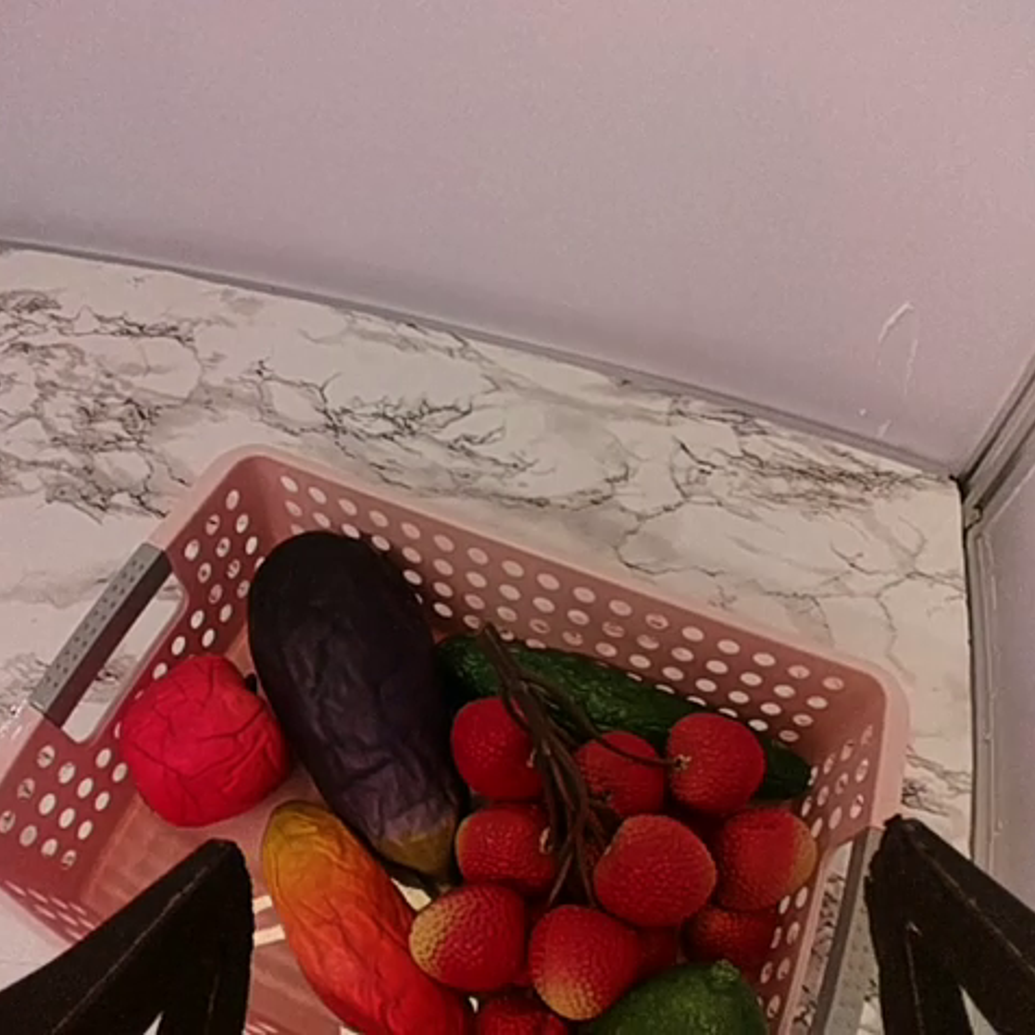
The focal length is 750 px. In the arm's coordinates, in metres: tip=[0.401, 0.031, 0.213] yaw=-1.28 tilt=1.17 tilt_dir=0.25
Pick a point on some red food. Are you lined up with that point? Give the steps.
Red food: pixel (203, 746)
Where the gripper would land if lowered vertically: (504, 975)
Error right in the image ≈ -0.110 m
Error up in the image ≈ 0.069 m
Image right, in the arm's axes = (cos(yaw), sin(yaw)) = (cos(-1.28), sin(-1.28)) = (0.287, -0.958)
Image up, in the arm's axes = (-sin(yaw), cos(yaw)) = (0.958, 0.287)
Move = error right × image right + error up × image up = -0.110 × (0.287, -0.958) + 0.069 × (0.958, 0.287) = (0.035, 0.125) m
Target = tip + move = (0.401, 0.031) + (0.035, 0.125) = (0.436, 0.156) m
Distance to move = √(0.035² + 0.125²) = 0.130 m
Lined up (within 0.02 m)? 0.130 ≥ 0.02, so no
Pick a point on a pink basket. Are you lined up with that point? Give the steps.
Pink basket: pixel (57, 838)
Where the gripper would land if lowered vertically: (504, 975)
Error right in the image ≈ -0.175 m
Error up in the image ≈ 0.030 m
Image right, in the arm's axes = (cos(yaw), sin(yaw)) = (cos(-1.28), sin(-1.28)) = (0.287, -0.958)
Image up, in the arm's axes = (-sin(yaw), cos(yaw)) = (0.958, 0.287)
Move = error right × image right + error up × image up = -0.175 × (0.287, -0.958) + 0.030 × (0.958, 0.287) = (-0.021, 0.176) m
Target = tip + move = (0.401, 0.031) + (-0.021, 0.176) = (0.380, 0.207) m
Distance to move = √((-0.021)² + 0.176²) = 0.177 m
Lined up (within 0.02 m)? 0.177 ≥ 0.02, so no
